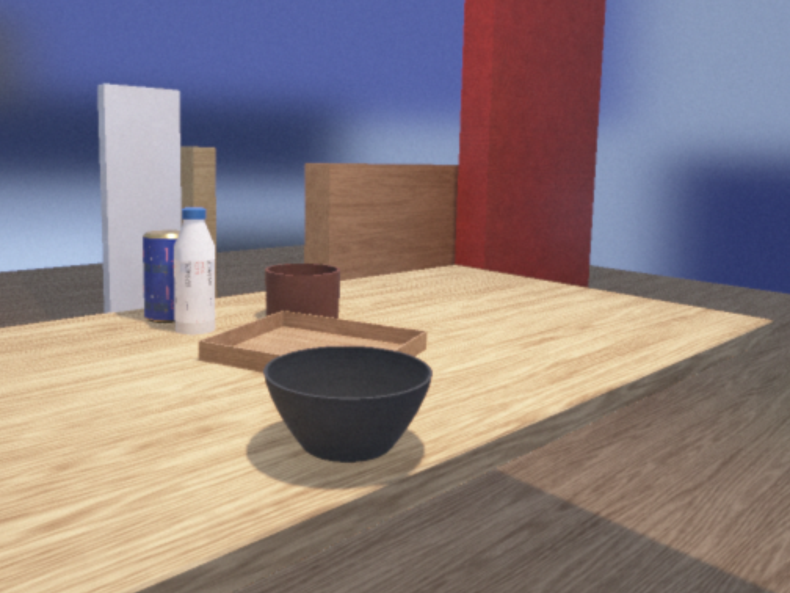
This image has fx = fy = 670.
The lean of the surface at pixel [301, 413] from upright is 21 degrees.
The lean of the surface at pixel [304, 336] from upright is 88 degrees.
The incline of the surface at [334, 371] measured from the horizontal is 67 degrees.
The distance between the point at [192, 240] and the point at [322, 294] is 0.187 m.
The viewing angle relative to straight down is 78 degrees.
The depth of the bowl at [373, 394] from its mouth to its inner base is 0.059 m.
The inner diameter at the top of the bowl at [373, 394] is 0.130 m.
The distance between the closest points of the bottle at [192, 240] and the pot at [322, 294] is 0.075 m.
